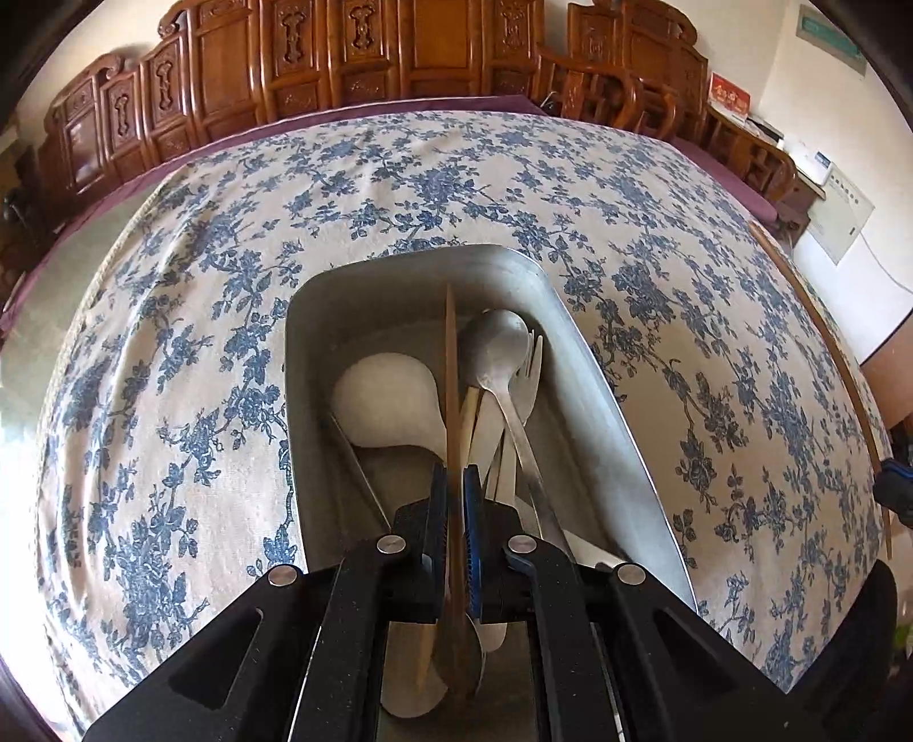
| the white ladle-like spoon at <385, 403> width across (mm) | 52 |
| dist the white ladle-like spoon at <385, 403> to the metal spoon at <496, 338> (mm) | 64 |
